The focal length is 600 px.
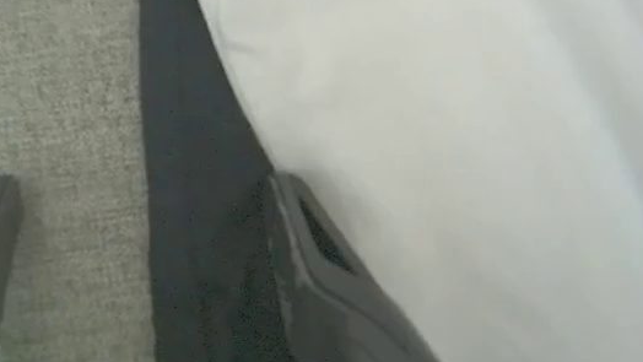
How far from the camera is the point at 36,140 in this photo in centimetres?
10.4

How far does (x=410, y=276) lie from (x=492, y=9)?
0.061 meters

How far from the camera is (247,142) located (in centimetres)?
11.3

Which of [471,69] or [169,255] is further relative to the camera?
[471,69]

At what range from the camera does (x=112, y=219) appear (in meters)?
0.105

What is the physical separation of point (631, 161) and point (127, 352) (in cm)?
10.1

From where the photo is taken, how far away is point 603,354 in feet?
0.389

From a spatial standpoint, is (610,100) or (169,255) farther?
(610,100)

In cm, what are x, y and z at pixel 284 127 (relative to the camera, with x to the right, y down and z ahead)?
(-0.7, -1.0, 11.5)

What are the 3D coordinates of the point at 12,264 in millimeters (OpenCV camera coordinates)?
(-53, 15, 98)

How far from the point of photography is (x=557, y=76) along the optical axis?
0.134 m

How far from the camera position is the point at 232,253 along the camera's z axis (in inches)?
4.19

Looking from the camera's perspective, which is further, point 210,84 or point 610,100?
point 610,100

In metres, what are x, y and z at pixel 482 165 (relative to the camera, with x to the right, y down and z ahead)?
(0.029, -0.003, 0.123)

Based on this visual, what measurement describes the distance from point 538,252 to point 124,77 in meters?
0.081

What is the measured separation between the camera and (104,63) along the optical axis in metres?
0.112

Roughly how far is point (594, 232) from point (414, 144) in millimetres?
35

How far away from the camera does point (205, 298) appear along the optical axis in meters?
0.103

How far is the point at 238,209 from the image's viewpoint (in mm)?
109

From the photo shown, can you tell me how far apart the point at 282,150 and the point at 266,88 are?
1.3cm

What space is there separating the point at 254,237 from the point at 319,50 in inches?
1.55
